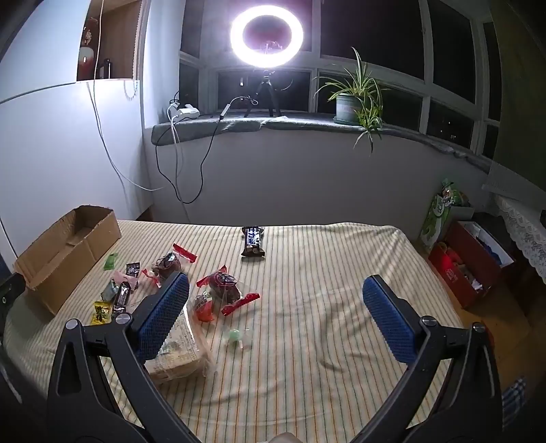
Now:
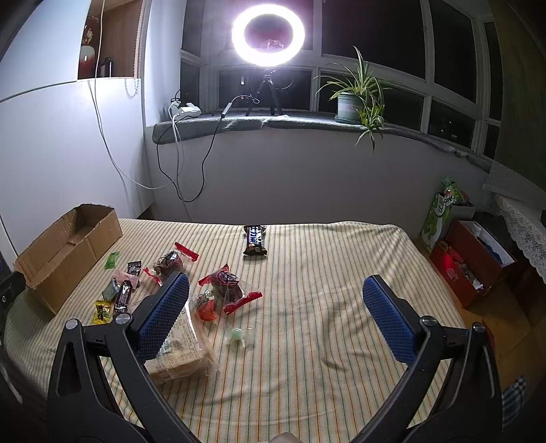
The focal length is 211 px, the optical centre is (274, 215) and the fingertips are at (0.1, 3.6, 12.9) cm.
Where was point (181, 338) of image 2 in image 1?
[178, 339]
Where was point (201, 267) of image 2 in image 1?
[199, 268]
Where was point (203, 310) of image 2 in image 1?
[201, 312]
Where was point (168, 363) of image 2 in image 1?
[166, 363]
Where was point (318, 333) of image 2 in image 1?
[316, 334]
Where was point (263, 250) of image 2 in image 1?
[261, 251]
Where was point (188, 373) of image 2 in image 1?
[186, 374]
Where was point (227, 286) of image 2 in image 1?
[225, 288]
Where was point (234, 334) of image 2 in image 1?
[232, 335]
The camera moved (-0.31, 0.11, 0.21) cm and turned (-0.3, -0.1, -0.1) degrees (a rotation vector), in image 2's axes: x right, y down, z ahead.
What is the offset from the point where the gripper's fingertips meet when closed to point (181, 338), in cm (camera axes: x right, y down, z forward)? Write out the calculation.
In image 1: (178, 339)
Lens distortion: too large to triangulate
Estimated depth ≈ 17.6 cm
Right of the camera ≈ -9.7 cm
Down from the camera ≈ 12.9 cm
Offset = (right, down, depth) − fingertips = (-9.7, 12.9, 17.6) − (0.1, 3.6, 12.9) = (-9.8, 9.3, 4.7) cm
Between the fingers? no
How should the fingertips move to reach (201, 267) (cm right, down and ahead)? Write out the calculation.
In image 1: (199, 268)
Lens distortion: small
Corrected for the turn = (199, 268) rotated by (0.3, 0.1, 0.1) degrees = (199, 267)
Parallax in x = 199 − 201 = -2 px, too small to triangulate
Estimated depth ≈ 31.7 cm
Right of the camera ≈ -11.7 cm
Down from the camera ≈ 8.4 cm
Offset = (right, down, depth) − fingertips = (-11.7, 8.4, 31.7) − (0.1, 3.6, 12.9) = (-11.8, 4.8, 18.8) cm
Between the fingers? no
